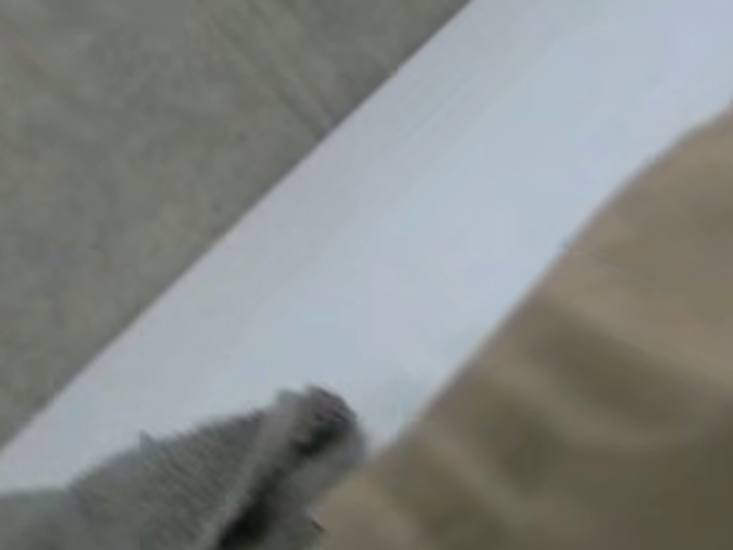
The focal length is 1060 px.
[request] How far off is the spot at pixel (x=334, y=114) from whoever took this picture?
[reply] approximately 26.5 inches
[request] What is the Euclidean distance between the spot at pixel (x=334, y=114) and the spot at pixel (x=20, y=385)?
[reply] approximately 9.9 inches
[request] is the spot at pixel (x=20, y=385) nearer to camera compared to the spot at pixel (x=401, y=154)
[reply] no
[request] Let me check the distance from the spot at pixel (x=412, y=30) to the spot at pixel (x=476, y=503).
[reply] approximately 18.2 inches
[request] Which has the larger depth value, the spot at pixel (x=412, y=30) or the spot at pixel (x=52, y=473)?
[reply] the spot at pixel (x=412, y=30)
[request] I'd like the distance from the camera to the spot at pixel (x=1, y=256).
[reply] approximately 24.1 inches
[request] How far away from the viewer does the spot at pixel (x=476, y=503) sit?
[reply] approximately 10.9 inches
